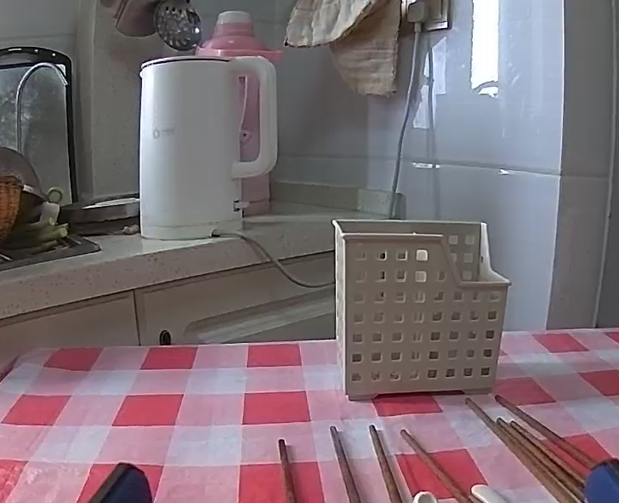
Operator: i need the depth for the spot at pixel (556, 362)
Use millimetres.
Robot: 512 mm
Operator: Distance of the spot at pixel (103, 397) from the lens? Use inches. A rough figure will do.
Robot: 18 in
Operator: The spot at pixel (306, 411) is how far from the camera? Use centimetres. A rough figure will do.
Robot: 43 cm
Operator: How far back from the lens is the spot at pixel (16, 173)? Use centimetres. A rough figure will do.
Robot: 72 cm
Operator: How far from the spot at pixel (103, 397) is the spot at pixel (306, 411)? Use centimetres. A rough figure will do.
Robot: 19 cm
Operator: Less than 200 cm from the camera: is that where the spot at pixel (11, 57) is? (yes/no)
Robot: yes
